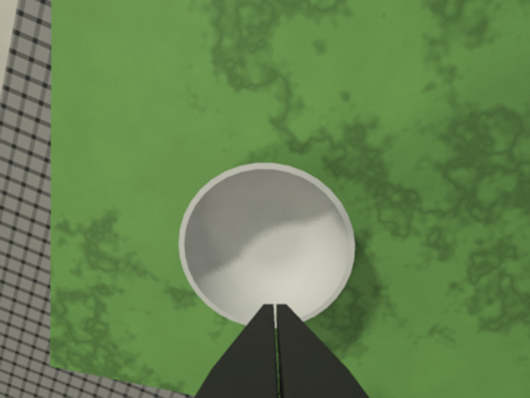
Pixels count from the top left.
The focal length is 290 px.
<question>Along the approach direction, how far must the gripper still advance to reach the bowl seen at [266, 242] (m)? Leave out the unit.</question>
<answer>0.076</answer>
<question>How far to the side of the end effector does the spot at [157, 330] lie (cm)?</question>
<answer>left: 7.9</answer>
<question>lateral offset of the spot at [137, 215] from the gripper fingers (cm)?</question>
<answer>left: 8.5</answer>
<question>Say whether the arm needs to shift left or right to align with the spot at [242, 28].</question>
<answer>left</answer>
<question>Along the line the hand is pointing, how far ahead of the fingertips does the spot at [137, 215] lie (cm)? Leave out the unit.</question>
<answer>8.5</answer>
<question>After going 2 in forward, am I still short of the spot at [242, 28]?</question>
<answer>Yes</answer>
